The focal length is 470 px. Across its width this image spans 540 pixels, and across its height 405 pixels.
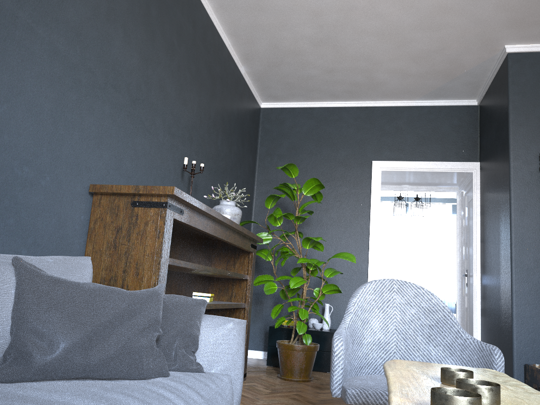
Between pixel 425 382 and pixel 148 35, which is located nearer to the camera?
pixel 425 382

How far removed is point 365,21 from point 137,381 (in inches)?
137

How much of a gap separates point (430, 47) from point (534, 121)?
110 centimetres

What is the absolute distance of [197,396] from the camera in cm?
142

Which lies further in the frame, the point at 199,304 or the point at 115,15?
the point at 115,15

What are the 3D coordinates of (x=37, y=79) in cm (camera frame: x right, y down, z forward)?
(-97, -55, 195)

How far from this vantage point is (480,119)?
5.12 meters

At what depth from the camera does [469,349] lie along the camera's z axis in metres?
1.86

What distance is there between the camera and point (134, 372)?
1.38 meters

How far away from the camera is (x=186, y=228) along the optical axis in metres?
3.40

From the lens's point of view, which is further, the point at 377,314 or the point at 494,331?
the point at 494,331

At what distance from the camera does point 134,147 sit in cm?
276

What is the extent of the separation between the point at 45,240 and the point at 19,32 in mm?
855

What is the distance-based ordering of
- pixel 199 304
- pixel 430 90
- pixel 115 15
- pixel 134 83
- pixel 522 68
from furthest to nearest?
pixel 430 90 > pixel 522 68 > pixel 134 83 > pixel 115 15 > pixel 199 304

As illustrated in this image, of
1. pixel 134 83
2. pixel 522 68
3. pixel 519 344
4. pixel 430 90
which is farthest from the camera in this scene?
pixel 430 90

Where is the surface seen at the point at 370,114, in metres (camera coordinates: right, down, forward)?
(1.17, -1.11, 5.45)

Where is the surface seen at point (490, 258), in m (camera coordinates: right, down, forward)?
(2.11, 0.46, 4.47)

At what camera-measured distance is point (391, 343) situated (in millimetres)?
2000

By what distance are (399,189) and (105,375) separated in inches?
210

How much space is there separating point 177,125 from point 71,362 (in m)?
2.33

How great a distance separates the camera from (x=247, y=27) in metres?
4.12

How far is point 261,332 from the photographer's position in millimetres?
5225

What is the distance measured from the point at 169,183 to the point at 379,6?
2167 mm
